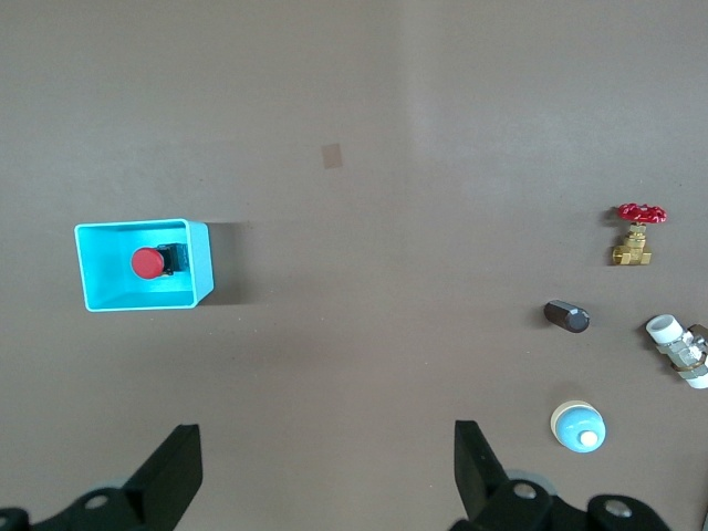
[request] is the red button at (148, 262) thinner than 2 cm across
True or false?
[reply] false
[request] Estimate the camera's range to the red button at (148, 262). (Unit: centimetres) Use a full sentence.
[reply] The red button at (148, 262) appears at a camera distance of 50.4 cm.
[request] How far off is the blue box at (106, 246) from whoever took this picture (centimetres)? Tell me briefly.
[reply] The blue box at (106, 246) sits 55.5 cm from the camera.
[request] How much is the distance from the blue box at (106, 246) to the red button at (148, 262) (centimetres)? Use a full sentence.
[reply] The direct distance between the blue box at (106, 246) and the red button at (148, 262) works out to 9.8 cm.
